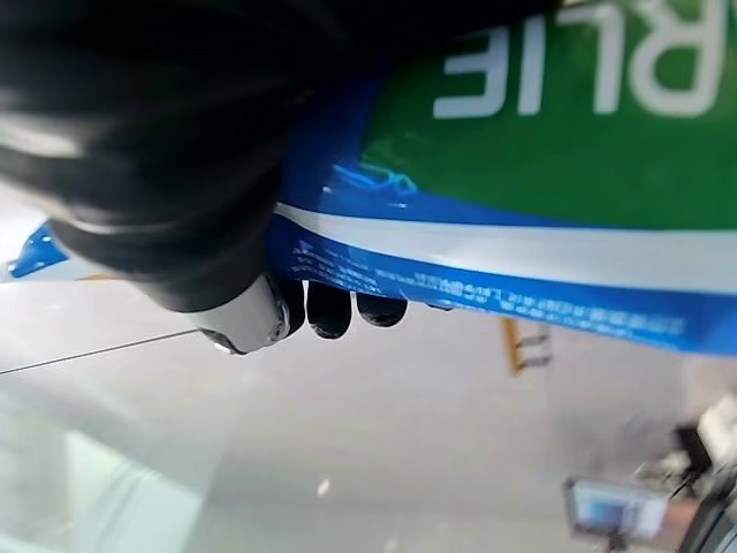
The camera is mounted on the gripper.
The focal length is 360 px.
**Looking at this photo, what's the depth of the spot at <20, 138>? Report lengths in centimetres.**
Estimated at 5.2 centimetres.

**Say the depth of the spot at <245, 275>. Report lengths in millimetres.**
Looks like 99 millimetres.

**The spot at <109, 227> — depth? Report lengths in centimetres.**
The spot at <109, 227> sits about 6.7 centimetres away.

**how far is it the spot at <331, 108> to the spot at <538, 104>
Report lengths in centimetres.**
approx 4.0 centimetres

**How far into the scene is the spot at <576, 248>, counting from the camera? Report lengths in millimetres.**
Depth: 71 millimetres.

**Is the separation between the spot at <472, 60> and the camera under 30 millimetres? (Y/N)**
N

